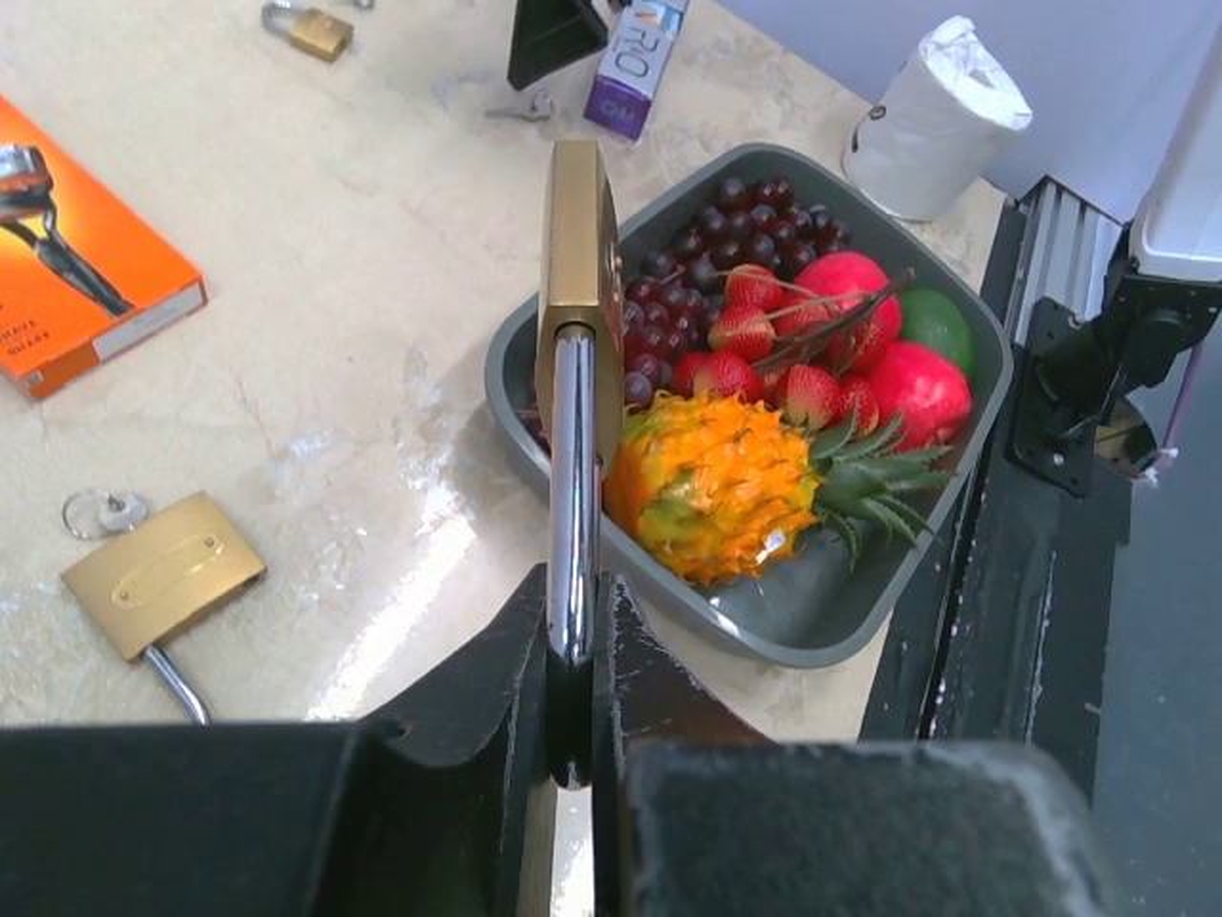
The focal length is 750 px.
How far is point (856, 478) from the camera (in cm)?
39.4
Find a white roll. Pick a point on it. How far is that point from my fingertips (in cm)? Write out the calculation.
Where the fingertips would meet: at (581, 587), depth ≈ 14.8 cm
White roll: at (951, 109), depth ≈ 57.7 cm
Forward = object depth − fingertip depth = 57.7 − 14.8 = 42.9 cm
Right of the fingertips ≈ 26.5 cm
Down from the fingertips ≈ -30.2 cm
Distance = √(forward² + right² + down²) = √(42.9² + 26.5² + (-30.2)²) = 58.8 cm
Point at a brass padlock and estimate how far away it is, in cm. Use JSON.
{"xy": [312, 39], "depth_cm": 51.8}
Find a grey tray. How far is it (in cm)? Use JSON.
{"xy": [808, 612], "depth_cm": 43.2}
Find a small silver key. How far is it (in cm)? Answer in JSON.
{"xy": [531, 106], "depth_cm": 56.7}
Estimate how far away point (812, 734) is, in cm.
41.2
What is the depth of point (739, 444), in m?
0.35
